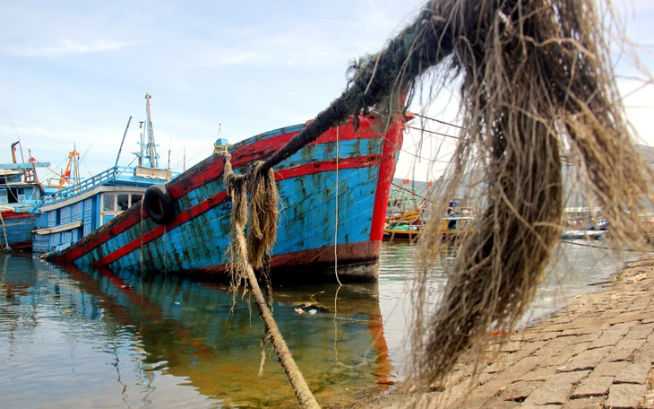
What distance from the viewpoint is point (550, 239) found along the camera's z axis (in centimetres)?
163

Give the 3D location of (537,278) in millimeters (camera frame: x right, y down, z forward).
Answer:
(759, 266, 1682)

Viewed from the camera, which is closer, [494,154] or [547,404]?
[494,154]

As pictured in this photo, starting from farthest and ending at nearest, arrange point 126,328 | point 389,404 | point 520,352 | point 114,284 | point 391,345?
point 114,284
point 126,328
point 391,345
point 520,352
point 389,404

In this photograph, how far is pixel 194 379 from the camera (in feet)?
17.0

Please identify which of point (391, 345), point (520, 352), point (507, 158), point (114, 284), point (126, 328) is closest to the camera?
point (507, 158)

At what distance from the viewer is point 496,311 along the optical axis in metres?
1.79

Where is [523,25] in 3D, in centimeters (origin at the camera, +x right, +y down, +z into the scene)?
(69, -62, 163)

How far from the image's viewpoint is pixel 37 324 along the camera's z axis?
780 centimetres

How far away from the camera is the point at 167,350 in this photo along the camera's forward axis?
20.7 ft

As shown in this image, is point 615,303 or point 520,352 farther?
point 615,303

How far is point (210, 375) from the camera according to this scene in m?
5.32

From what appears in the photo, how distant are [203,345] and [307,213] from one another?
503cm

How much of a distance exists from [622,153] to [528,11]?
0.56 m

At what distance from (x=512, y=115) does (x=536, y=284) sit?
615 mm

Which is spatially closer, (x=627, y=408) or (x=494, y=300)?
(x=494, y=300)

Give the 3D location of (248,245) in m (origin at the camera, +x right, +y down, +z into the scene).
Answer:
(-0.91, 0.47, 5.42)

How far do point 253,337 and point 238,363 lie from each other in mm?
1137

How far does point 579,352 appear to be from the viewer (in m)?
4.39

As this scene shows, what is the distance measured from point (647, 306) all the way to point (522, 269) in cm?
566

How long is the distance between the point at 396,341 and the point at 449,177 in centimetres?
507

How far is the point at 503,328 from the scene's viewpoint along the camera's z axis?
183 centimetres

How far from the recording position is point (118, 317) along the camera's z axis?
838 centimetres
